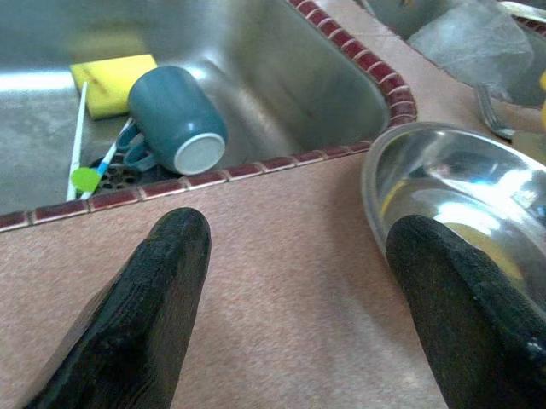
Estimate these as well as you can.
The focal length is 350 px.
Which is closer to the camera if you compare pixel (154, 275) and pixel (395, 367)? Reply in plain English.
Pretty sure it's pixel (154, 275).
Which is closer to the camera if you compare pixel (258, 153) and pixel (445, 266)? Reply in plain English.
Pretty sure it's pixel (445, 266).
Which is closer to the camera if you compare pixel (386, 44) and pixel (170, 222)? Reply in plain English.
Pretty sure it's pixel (170, 222).
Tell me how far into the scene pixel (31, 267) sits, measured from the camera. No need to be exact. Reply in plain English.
Depth: 12 centimeters.
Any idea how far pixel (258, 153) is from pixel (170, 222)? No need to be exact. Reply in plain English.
Somewhere around 33 centimeters.
